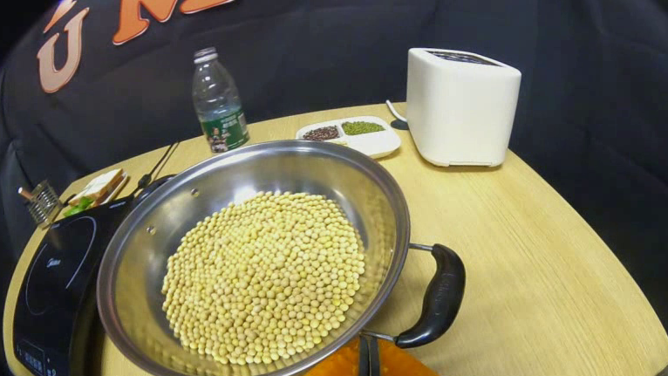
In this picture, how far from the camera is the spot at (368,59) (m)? 0.625 metres
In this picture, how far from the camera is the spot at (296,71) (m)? 0.623 metres
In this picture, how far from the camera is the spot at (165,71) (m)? 0.551 metres
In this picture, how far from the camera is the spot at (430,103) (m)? 0.316 metres
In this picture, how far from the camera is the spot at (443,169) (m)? 0.358 metres
